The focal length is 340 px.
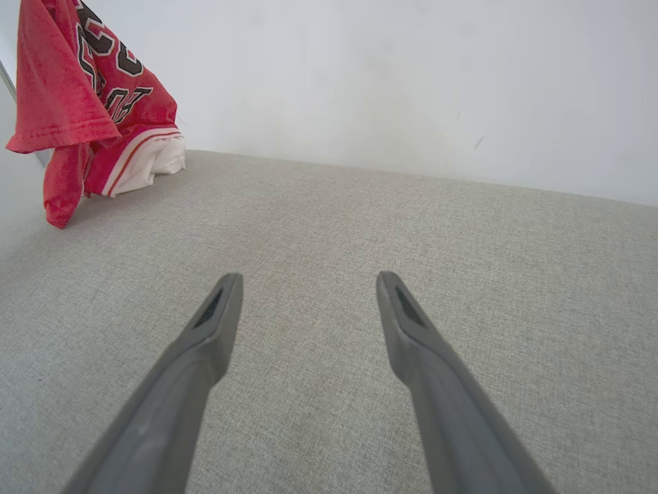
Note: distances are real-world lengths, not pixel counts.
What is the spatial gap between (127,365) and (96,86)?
0.931 feet

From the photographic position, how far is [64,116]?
0.964ft

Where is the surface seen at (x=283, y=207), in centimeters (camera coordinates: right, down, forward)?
(-4.6, -4.0, 34.1)

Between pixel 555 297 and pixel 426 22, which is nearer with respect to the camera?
pixel 555 297

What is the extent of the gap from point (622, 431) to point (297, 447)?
156 mm

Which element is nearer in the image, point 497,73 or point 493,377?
point 493,377

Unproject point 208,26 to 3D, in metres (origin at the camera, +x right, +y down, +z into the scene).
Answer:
(-0.197, -0.363, 0.540)

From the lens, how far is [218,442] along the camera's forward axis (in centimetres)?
17.5

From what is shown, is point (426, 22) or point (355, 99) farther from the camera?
point (355, 99)

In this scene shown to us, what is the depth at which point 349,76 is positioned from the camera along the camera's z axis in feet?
1.630

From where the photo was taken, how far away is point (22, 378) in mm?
221

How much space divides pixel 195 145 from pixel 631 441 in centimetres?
75.9

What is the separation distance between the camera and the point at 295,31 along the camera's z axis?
49.0cm

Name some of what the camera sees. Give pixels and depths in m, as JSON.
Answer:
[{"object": "garment", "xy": [88, 90], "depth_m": 0.295}]

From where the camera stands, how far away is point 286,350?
0.207 metres

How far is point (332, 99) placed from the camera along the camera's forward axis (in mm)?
529

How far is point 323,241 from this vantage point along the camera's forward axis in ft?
0.942

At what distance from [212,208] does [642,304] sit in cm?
35.9
